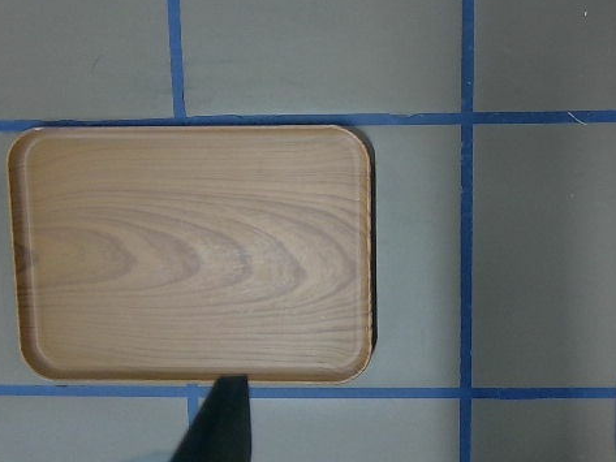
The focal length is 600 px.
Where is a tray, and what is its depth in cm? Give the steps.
Pixel: (186, 254)
Edge pixels: (14, 254), (371, 254)
Span in the image = 371 - 14 = 357 px
Real span ≈ 31.4 cm
Depth = focal length × real span / span in the image = 600 × 31.4 / 357 = 52.8 cm
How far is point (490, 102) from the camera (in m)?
0.51
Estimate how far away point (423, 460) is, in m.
0.54
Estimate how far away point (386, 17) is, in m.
0.50
